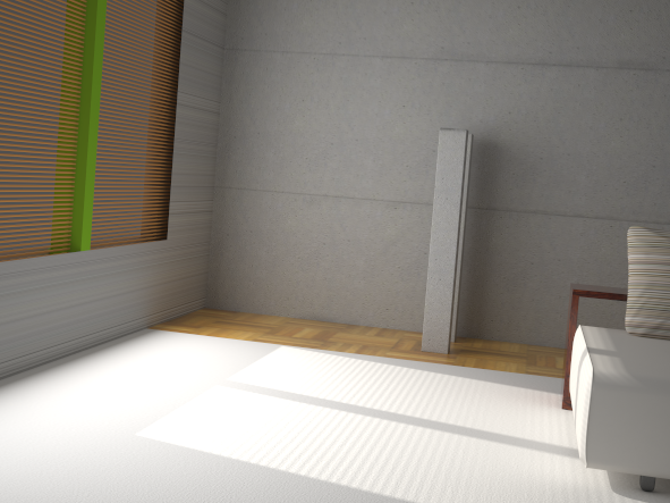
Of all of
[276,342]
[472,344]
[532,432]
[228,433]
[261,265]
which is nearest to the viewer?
[228,433]

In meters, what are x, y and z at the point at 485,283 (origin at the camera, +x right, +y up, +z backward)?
(1.26, -0.26, -8.46)

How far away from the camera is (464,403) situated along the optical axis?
19.5 feet

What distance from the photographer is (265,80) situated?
28.7 feet

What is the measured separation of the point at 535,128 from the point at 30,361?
455 cm

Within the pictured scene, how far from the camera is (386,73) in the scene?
27.9 feet

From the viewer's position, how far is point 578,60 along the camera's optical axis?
323 inches

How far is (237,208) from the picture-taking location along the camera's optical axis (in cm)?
886

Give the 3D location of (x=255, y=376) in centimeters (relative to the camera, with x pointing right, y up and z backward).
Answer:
(-49, -77, -621)

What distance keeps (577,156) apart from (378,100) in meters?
1.72

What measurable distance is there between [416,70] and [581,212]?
180 cm

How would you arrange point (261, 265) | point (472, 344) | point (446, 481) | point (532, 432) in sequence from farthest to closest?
1. point (261, 265)
2. point (472, 344)
3. point (532, 432)
4. point (446, 481)

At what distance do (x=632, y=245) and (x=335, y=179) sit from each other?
3310 millimetres

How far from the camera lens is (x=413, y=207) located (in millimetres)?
8544

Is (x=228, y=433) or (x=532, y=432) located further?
(x=532, y=432)

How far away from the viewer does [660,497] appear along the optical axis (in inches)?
174

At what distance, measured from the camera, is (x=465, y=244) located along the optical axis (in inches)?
334

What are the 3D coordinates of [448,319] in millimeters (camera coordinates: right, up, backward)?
(849, -509, -7588)

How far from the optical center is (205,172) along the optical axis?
8.62 metres

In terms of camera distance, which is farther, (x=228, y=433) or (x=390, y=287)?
(x=390, y=287)

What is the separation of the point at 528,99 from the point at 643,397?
435cm

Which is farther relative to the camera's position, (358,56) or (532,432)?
(358,56)

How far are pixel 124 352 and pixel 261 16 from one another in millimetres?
3519
